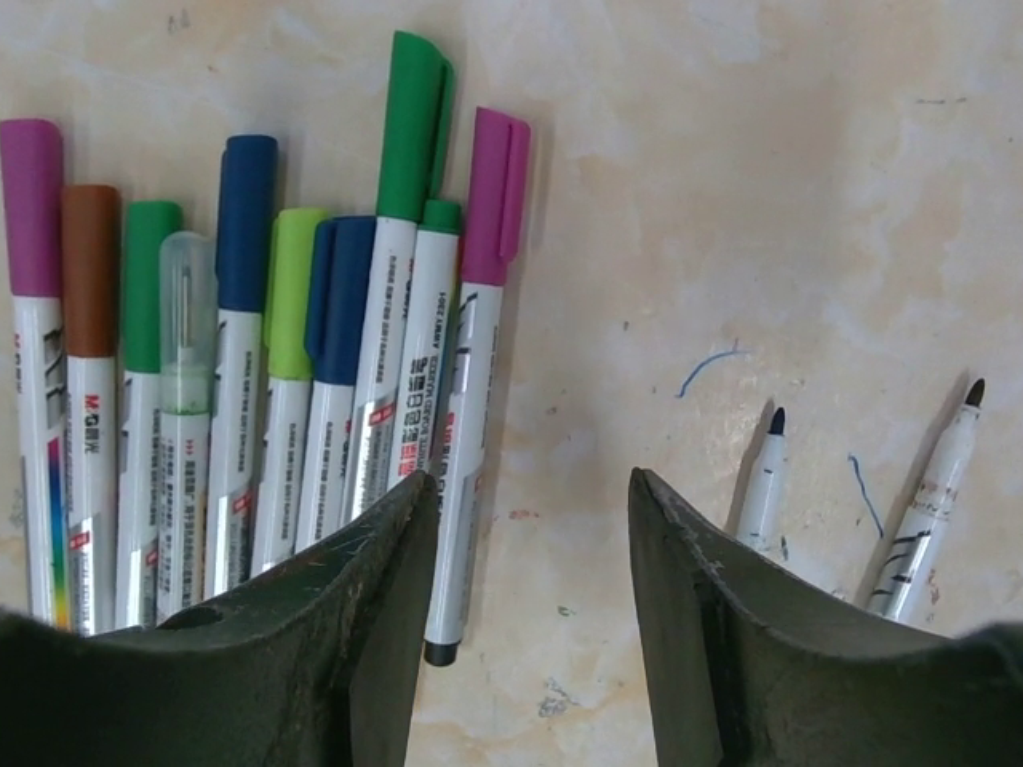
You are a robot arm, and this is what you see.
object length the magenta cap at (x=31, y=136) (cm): 4.2
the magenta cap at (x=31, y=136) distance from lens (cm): 16.2
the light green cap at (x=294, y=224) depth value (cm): 16.3
